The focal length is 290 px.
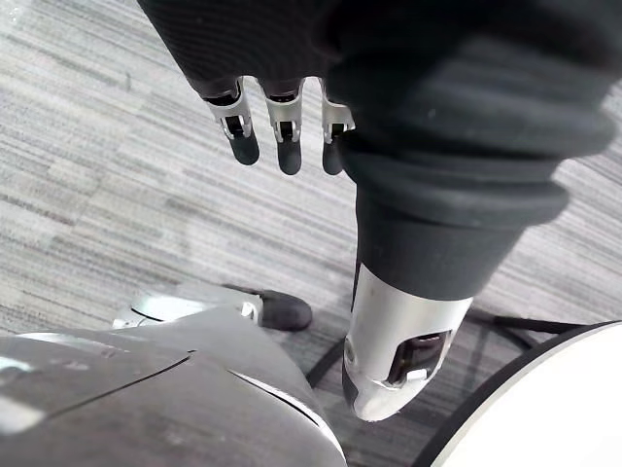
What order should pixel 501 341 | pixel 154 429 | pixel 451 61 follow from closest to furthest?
pixel 451 61
pixel 154 429
pixel 501 341

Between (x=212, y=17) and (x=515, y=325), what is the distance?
76.4 centimetres

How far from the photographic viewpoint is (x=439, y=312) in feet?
0.265

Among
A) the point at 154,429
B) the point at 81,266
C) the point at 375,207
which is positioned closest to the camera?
the point at 375,207

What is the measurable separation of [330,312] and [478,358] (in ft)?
1.161

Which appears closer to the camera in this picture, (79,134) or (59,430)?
(59,430)

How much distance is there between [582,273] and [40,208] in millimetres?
1203

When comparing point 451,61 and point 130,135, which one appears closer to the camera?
point 451,61

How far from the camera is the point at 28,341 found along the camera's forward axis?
0.125 meters

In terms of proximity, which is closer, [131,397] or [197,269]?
[131,397]

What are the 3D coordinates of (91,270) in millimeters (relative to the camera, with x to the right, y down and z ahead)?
(-407, 51, 527)

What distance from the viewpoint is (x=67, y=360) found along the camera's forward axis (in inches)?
4.54

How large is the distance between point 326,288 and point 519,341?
475 mm

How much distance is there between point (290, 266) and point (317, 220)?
11.3 centimetres

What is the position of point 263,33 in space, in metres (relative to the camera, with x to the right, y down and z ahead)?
(-0.013, -0.050, 0.071)

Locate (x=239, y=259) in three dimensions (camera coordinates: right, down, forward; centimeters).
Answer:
(-15.7, 3.3, 57.6)

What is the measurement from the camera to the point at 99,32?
59.2cm

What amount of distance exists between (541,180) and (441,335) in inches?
1.95

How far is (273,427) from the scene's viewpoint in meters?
0.124

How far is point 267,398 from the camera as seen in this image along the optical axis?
0.143 meters

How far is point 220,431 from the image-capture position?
0.356 ft

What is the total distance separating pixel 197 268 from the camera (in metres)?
0.559

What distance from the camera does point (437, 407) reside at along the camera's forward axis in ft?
2.025
